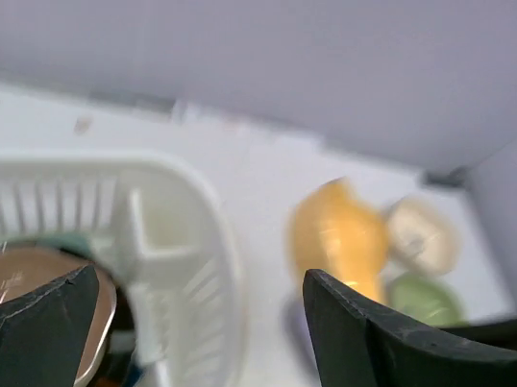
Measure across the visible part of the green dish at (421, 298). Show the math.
Physical size: about 12.8 cm
Opposite edges: (389, 286), (462, 315)
Size in the image = sqrt((462 - 389)^2 + (315 - 286)^2) = 79 px
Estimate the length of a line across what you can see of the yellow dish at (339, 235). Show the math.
Physical size: about 6.3 cm
Opposite edges: (291, 236), (387, 242)
Size in the image = sqrt((387 - 291)^2 + (242 - 236)^2) = 96 px
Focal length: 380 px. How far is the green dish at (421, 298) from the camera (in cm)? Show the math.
Depth = focal length * physical size / size in the image = 380 * 12.8 / 79 = 61.6 cm
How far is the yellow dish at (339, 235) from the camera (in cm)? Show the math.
Depth = focal length * physical size / size in the image = 380 * 6.3 / 96 = 24.9 cm
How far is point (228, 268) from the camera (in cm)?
39.9
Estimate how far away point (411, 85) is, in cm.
68.0
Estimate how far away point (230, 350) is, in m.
0.357
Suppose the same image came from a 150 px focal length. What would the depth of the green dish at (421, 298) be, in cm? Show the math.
Depth = focal length * physical size / size in the image = 150 * 12.8 / 79 = 24.3 cm
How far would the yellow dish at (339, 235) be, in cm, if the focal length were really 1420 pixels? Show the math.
Depth = focal length * physical size / size in the image = 1420 * 6.3 / 96 = 93.2 cm
